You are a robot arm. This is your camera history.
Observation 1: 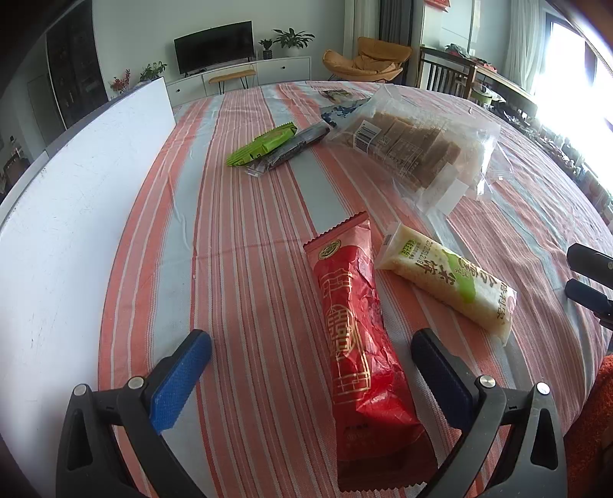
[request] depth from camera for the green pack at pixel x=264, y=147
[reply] 17.8 cm
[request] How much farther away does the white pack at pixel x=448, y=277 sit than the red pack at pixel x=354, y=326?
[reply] 2.8 cm
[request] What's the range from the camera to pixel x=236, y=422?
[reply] 8.6 cm
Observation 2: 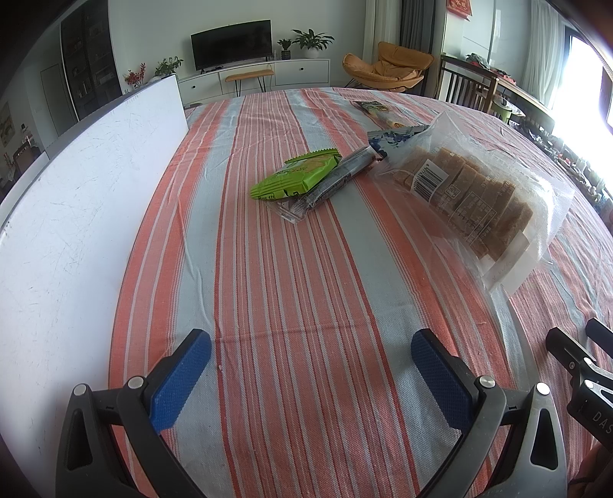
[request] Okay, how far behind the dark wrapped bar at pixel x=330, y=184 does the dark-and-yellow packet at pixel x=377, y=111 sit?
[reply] 11.6 cm
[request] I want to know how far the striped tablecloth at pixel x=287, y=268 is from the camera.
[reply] 13.5 cm
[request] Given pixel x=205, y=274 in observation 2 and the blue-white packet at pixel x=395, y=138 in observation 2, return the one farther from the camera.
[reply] the blue-white packet at pixel x=395, y=138 in observation 2
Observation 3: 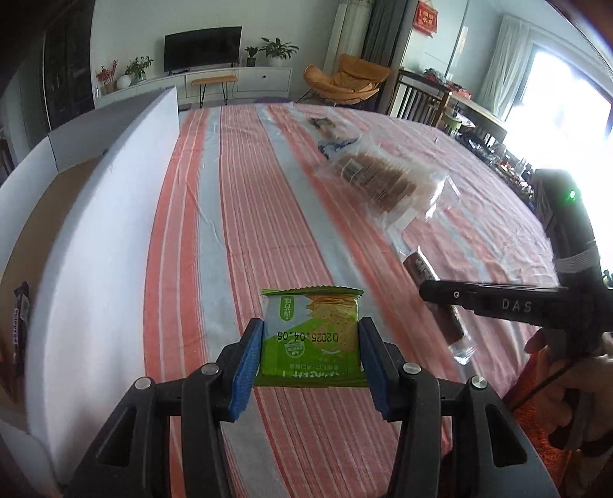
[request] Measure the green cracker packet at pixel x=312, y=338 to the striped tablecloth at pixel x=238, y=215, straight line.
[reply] 16.3 cm
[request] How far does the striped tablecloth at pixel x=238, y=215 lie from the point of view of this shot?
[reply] 22.7 cm
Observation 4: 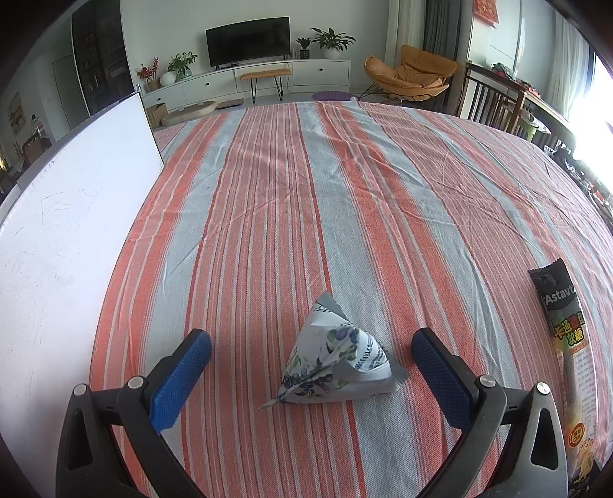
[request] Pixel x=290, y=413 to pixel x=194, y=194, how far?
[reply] 17.9 cm
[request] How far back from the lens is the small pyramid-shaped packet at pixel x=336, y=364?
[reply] 7.4 cm
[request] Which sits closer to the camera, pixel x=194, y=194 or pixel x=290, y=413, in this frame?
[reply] pixel x=290, y=413
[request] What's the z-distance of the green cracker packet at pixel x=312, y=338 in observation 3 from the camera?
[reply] 10.8 cm
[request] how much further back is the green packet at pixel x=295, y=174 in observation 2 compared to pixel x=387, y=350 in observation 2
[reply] 4.9 cm
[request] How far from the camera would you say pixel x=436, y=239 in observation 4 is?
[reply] 14.8 cm
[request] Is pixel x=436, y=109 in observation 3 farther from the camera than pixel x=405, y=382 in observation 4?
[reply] yes
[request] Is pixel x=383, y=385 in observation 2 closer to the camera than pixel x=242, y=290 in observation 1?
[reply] yes
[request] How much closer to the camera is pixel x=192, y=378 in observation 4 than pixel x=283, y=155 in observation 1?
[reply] 11.0 cm
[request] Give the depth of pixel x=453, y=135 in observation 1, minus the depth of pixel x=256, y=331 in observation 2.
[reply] 2.3 cm
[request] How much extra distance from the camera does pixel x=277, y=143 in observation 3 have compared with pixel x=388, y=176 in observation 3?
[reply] 11.1 cm
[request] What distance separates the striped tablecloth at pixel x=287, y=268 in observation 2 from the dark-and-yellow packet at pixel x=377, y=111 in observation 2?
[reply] 28.7 cm
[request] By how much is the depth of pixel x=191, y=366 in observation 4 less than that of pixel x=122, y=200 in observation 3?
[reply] 4.9 cm
